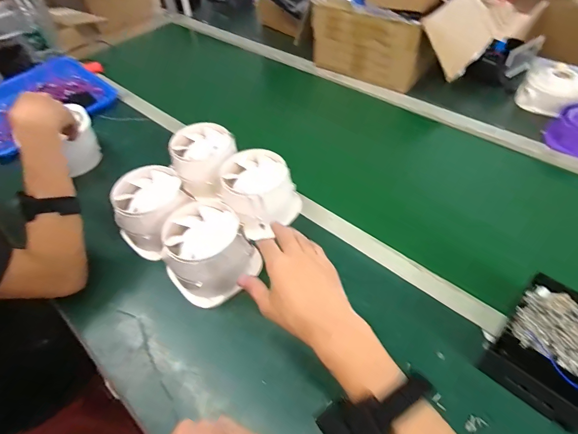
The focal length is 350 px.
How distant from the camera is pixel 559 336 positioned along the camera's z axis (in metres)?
0.412

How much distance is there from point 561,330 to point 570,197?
1.834ft

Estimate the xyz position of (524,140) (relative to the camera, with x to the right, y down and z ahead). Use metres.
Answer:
(0.526, -0.170, 0.777)

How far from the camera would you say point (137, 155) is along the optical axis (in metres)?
0.861

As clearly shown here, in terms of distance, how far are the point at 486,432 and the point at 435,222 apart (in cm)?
71.7

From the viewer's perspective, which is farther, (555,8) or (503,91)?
(555,8)

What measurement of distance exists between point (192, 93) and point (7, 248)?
1041 mm

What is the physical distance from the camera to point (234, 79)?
4.601 feet

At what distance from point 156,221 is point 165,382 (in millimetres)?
244

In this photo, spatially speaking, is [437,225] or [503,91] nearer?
[503,91]

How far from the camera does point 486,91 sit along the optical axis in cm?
93.4

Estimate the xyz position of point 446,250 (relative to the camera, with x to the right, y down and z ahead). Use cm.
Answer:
(47.1, 9.9, 104.2)

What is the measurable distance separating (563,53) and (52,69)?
1989mm

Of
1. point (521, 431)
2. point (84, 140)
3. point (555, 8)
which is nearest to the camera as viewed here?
point (521, 431)

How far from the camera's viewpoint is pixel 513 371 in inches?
16.77

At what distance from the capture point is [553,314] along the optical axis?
435mm

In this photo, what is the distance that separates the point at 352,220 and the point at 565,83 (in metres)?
0.646

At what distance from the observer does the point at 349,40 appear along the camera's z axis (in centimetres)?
90.4

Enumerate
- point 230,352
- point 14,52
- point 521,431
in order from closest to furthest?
point 521,431
point 230,352
point 14,52

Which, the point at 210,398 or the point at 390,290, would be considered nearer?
the point at 210,398

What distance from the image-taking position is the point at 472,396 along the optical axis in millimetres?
437

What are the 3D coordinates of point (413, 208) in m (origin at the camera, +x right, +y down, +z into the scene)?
(0.388, -0.027, 1.086)

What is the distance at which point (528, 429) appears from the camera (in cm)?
40.9
